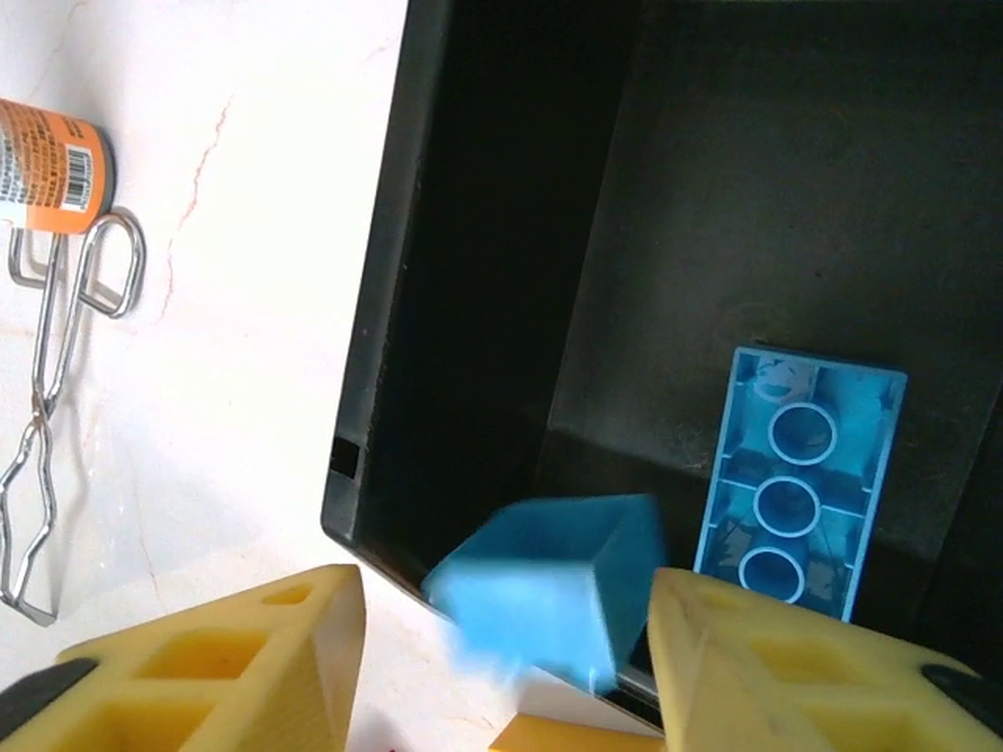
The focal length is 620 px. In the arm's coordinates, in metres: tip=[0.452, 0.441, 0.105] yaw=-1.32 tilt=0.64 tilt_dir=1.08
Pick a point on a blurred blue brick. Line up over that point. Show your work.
Blurred blue brick: pixel (543, 603)
Where the gripper would land: (521, 585)
Error right in the image ≈ 0.004 m
Error up in the image ≈ -0.002 m
Image right, in the arm's axes = (cos(yaw), sin(yaw)) = (cos(-1.32), sin(-1.32)) = (0.248, -0.969)
Image up, in the arm's axes = (-sin(yaw), cos(yaw)) = (0.969, 0.248)
Move = error right * image right + error up * image up = 0.004 * (0.248, -0.969) + (-0.002) * (0.969, 0.248) = (-0.001, -0.004) m
Target = tip + move = (0.452, 0.441) + (-0.001, -0.004) = (0.451, 0.437) m
Length of the move = sqrt((-0.001)^2 + (-0.004)^2) = 0.004 m
Lined up already (within 0.02 m)? 0.004 < 0.02, so yes
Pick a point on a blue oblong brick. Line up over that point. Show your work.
Blue oblong brick: pixel (800, 488)
Where the gripper would land: (521, 585)
Error right in the image ≈ 0.036 m
Error up in the image ≈ 0.009 m
Image right, in the arm's axes = (cos(yaw), sin(yaw)) = (cos(-1.32), sin(-1.32)) = (0.248, -0.969)
Image up, in the arm's axes = (-sin(yaw), cos(yaw)) = (0.969, 0.248)
Move = error right * image right + error up * image up = 0.036 * (0.248, -0.969) + 0.009 * (0.969, 0.248) = (0.018, -0.033) m
Target = tip + move = (0.452, 0.441) + (0.018, -0.033) = (0.470, 0.408) m
Length of the move = sqrt(0.018^2 + (-0.033)^2) = 0.038 m
Lined up already (within 0.02 m)? 0.038 >= 0.02, so no
